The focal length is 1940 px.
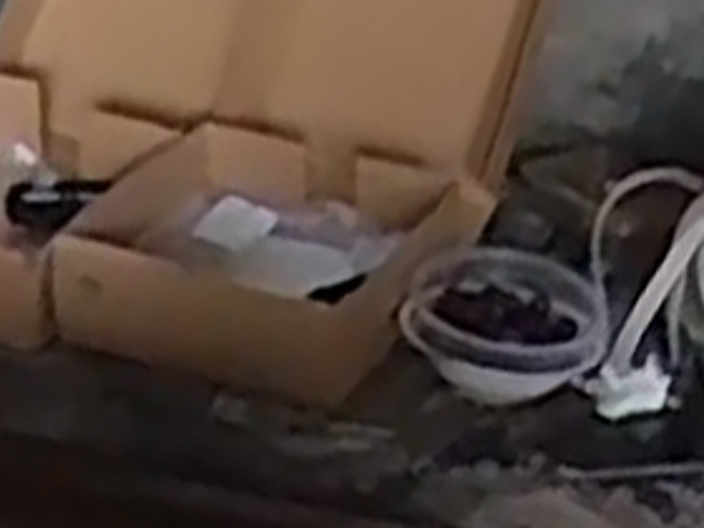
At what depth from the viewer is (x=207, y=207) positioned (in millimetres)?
1788

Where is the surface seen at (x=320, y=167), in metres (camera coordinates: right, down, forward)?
(-0.028, -0.087, 1.752)

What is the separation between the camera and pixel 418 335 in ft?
5.183

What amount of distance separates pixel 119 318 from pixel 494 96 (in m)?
0.456

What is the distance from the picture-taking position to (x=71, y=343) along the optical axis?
5.287ft

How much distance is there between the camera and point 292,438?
5.015 ft

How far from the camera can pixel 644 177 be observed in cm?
175.6

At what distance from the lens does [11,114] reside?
183.5 centimetres

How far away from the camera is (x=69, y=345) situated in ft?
5.279

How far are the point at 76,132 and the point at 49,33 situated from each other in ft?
0.727

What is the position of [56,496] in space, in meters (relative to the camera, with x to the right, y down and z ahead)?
(-0.242, 0.191, 1.630)

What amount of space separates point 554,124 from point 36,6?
1.784 feet

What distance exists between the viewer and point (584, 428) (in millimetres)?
1561

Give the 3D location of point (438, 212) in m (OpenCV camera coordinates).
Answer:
(0.076, -0.045, 1.703)

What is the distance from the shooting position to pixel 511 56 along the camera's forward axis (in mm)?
1813
